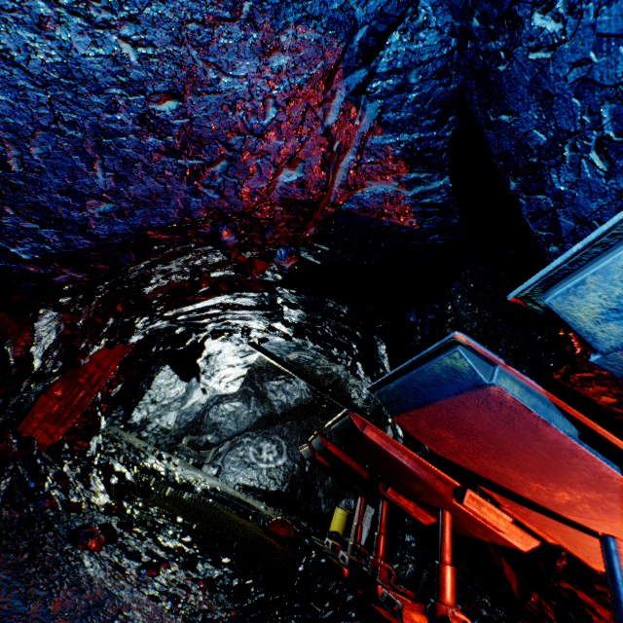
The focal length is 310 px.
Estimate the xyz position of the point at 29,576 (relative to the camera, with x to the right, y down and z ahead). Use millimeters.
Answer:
(-1722, 1621, 1903)

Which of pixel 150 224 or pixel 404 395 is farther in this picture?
pixel 404 395

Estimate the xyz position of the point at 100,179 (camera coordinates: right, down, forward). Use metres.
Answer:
(-1.19, -0.74, 1.76)

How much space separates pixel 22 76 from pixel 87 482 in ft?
15.3

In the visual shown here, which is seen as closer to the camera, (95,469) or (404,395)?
(404,395)

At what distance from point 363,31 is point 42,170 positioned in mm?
1867

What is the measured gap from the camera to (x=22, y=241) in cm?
184

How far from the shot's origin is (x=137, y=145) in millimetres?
1699

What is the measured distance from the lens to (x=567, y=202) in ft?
4.17

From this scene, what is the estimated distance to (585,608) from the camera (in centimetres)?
463

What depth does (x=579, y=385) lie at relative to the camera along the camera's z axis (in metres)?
2.03

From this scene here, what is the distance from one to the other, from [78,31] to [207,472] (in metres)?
15.4

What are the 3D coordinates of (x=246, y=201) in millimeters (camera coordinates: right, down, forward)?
(-432, -731, 2080)

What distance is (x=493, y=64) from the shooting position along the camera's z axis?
1.29m

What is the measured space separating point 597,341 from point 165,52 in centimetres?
230

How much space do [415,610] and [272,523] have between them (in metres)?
5.39

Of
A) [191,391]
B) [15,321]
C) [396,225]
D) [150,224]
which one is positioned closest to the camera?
[150,224]

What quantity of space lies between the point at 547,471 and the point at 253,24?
3551mm

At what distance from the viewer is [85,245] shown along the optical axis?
195 centimetres

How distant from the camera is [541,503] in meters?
2.88

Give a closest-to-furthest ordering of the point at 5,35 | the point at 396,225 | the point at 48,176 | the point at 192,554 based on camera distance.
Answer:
the point at 5,35 → the point at 48,176 → the point at 396,225 → the point at 192,554

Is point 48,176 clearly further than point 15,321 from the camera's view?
No

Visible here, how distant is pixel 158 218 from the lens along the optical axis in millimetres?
1984
